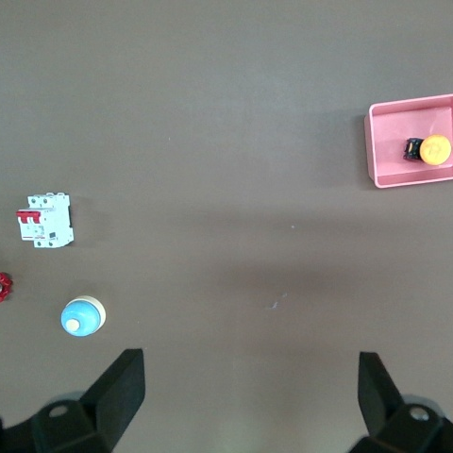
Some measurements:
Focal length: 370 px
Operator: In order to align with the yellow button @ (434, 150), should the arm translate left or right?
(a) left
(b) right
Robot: b
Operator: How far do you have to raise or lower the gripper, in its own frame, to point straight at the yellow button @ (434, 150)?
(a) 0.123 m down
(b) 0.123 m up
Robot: b
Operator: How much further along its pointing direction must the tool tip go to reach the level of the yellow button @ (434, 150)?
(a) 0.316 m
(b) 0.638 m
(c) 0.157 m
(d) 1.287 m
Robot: a
